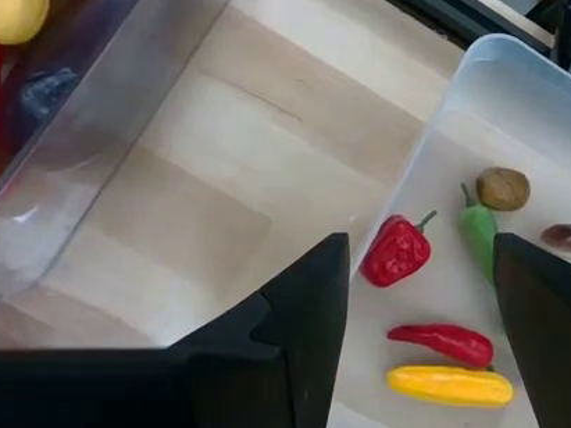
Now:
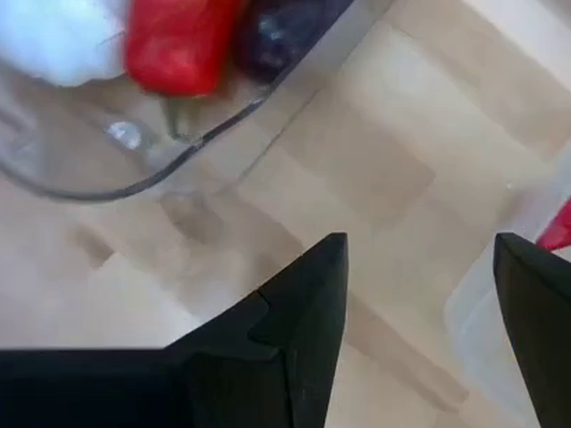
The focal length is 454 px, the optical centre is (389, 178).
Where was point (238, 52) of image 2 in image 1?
[3, 136]
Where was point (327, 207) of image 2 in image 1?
[155, 280]
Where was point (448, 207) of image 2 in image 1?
[289, 253]
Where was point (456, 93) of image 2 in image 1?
[281, 132]
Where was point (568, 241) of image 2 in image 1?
[410, 268]
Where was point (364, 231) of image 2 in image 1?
[201, 297]
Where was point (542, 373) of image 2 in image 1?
on the gripper
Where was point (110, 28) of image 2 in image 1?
out of view
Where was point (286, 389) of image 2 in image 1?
on the gripper
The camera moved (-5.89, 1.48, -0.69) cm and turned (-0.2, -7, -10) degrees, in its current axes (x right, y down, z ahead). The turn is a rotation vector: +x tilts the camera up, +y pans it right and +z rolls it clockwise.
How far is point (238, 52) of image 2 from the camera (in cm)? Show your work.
Match in image 1: (3, 136)
Lens distortion: too large to triangulate
Depth by eye ≈ 20.4 cm
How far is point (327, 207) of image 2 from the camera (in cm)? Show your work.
Match in image 1: (155, 280)
Lens distortion: small
Corrected for the turn = (155, 280) rotated by (0.2, 7, 10) degrees = (208, 238)
Disparity in x = 208 - 327 = -119 px
Pixels from centre = 208 - 389 = -181 px
Depth = (focal length · move right - pixels from centre · move ahead) / disparity = (454 · (-5.89) - (-181) · (-0.69)) / (-119) = (-2674.06 - 124.89) / (-119) = -2798.95 / (-119) = 23.5 cm
